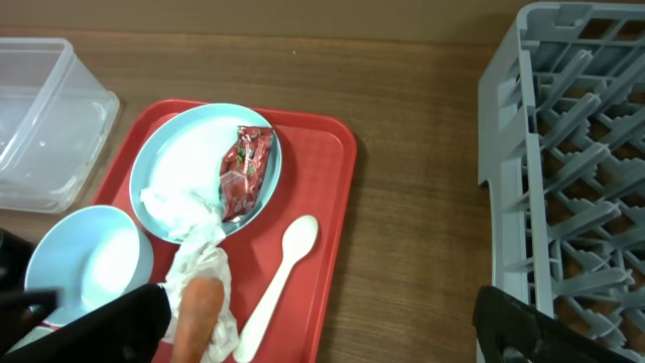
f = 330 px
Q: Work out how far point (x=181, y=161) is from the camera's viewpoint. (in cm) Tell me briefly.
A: I'd say 41.0 cm.
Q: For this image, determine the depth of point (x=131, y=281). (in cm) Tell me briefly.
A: I'd estimate 30.4 cm.
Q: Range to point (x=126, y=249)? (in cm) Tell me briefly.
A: The camera is 36.6 cm from point (x=126, y=249).
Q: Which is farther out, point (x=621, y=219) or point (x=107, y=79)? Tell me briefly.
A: I think point (x=107, y=79).
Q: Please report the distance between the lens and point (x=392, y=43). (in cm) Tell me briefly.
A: It's about 46.2 cm away.
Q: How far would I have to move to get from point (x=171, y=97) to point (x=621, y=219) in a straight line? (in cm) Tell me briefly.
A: I'd say 55.0 cm.
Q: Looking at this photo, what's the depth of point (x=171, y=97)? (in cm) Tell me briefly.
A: 46.4 cm, roughly.
